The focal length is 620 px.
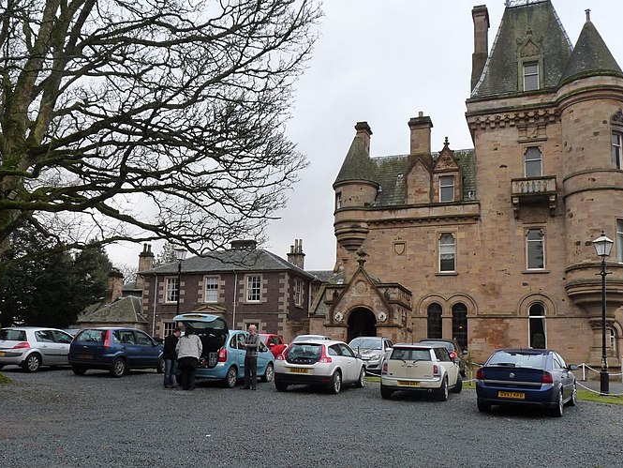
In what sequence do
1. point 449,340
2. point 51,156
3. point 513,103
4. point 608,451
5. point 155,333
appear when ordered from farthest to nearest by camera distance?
point 155,333 → point 513,103 → point 449,340 → point 51,156 → point 608,451

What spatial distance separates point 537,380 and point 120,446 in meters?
9.27

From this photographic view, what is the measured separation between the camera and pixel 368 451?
360 inches

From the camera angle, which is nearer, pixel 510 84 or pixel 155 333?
pixel 510 84

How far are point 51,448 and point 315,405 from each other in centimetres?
743

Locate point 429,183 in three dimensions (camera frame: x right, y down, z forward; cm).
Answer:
(690, -296, 3679)

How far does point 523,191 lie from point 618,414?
64.1 ft

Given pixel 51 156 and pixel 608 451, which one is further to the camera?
pixel 51 156

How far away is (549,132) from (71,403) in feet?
96.1

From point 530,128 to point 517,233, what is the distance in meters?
5.89

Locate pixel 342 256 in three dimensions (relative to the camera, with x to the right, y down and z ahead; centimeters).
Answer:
(185, 135, 3758)

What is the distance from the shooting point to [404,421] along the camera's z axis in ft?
41.3

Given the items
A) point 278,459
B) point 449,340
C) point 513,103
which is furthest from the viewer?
point 513,103

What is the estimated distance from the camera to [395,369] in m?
17.1

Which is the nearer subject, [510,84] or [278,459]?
[278,459]

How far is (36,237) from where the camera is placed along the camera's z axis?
32381 millimetres

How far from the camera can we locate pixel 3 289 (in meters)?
39.7

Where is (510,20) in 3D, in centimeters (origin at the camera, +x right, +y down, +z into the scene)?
(1204, -1297, 3830)

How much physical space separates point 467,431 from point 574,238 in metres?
22.8

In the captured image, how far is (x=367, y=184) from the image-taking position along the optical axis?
123 ft

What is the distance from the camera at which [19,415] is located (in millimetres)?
11146

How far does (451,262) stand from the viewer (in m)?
35.5

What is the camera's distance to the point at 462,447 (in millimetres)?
9827
